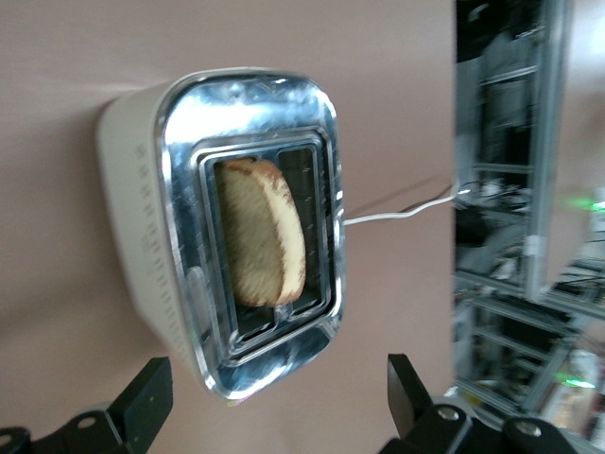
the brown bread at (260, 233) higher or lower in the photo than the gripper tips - Higher.
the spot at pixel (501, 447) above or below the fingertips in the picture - Below.
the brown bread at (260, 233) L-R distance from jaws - Left by 1.8 cm.
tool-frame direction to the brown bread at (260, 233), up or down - Up.
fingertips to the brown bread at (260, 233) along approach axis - 8.5 cm.
